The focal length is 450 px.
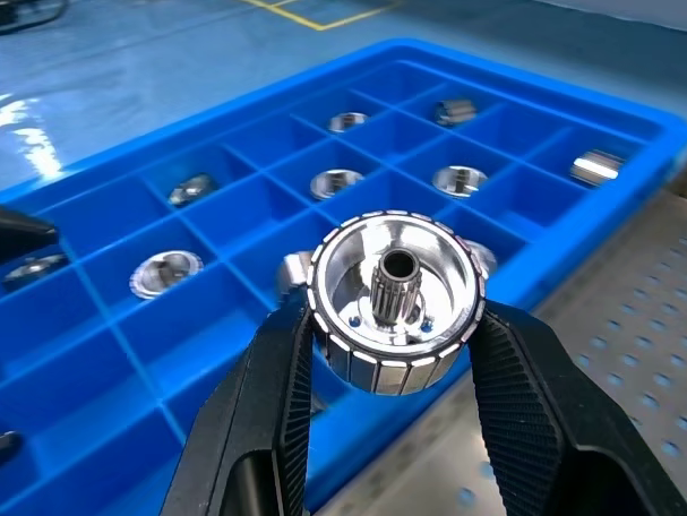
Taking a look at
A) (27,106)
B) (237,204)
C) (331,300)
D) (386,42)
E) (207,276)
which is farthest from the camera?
(27,106)

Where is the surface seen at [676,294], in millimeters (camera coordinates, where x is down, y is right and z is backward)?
(20, 178, -241)

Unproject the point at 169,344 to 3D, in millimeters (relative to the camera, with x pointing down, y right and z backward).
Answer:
(42, -84, -215)

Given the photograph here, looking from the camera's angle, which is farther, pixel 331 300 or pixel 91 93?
pixel 91 93

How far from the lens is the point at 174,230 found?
0.796 feet

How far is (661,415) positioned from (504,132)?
7.68 inches

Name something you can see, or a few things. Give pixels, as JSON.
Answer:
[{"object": "bright blue gridded plastic tray", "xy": [617, 161]}]

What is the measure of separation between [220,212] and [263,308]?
0.081 metres

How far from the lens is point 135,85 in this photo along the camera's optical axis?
458mm

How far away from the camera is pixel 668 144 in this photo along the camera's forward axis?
24.3 cm

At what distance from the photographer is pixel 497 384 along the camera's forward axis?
0.080 meters

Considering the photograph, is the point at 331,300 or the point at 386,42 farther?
the point at 386,42

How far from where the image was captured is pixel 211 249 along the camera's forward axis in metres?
0.226

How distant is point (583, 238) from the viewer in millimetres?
202

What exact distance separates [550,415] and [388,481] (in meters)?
0.131

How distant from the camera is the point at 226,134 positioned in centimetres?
29.3

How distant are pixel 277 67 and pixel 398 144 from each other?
0.207m

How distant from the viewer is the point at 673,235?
268 millimetres
